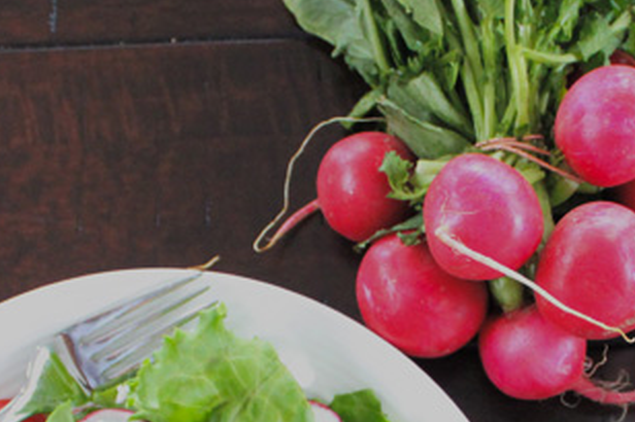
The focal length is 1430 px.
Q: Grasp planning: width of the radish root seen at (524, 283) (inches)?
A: 0.1in
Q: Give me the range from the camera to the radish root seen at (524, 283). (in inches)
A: 15.0in
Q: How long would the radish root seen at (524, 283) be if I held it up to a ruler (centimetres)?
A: 5.9cm
